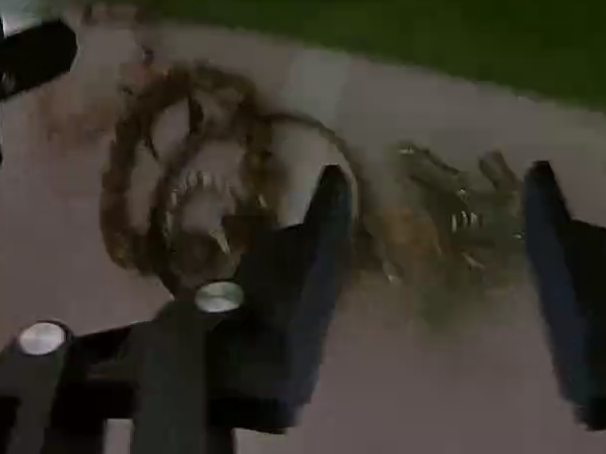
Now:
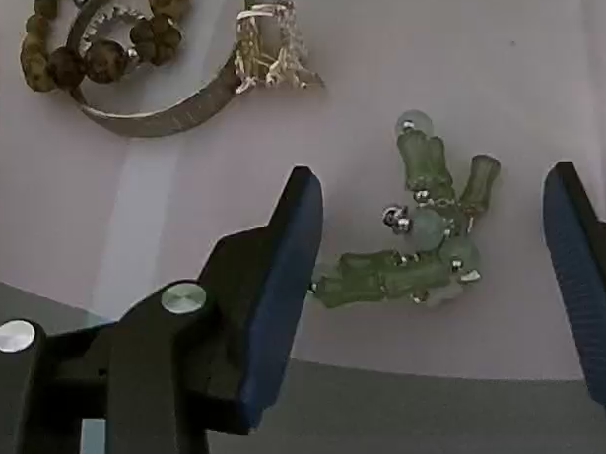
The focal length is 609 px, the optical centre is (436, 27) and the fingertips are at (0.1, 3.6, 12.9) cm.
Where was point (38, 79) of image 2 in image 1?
[123, 262]
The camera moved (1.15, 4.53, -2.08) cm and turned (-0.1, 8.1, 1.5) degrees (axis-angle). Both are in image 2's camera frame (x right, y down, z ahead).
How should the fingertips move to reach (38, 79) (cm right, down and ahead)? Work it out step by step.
Match in image 1: (123, 262)
Lens distortion: too large to triangulate
Depth by eye ≈ 14.0 cm
Right of the camera ≈ -10.9 cm
Down from the camera ≈ 1.4 cm
From the fingertips = (right, down, depth) − fingertips = (-10.9, 1.4, 14.0) − (0.1, 3.6, 12.9) = (-11.0, -2.2, 1.1) cm
Is that point where the fingertips would close? no
